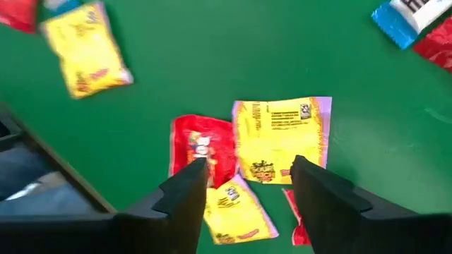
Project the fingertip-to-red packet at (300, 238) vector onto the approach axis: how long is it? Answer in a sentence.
Measured along the approach axis, the fingertips are short of the red packet at (300, 238) by 80 mm.
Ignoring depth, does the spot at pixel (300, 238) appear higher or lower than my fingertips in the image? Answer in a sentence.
In the image, the spot at pixel (300, 238) appears lower than the fingertips.
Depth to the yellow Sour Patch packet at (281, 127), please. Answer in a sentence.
Looking through the camera, the yellow Sour Patch packet at (281, 127) is about 200 mm away.
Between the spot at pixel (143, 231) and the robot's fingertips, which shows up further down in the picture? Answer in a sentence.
The spot at pixel (143, 231) is further down in the picture.
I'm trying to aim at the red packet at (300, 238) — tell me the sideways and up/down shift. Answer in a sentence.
Relative to where the gripper currently aims, the red packet at (300, 238) lies 60 mm right and 130 mm down.
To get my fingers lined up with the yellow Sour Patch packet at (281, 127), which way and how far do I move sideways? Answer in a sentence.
Taken left-right from the claw, the yellow Sour Patch packet at (281, 127) is located 34 mm right.
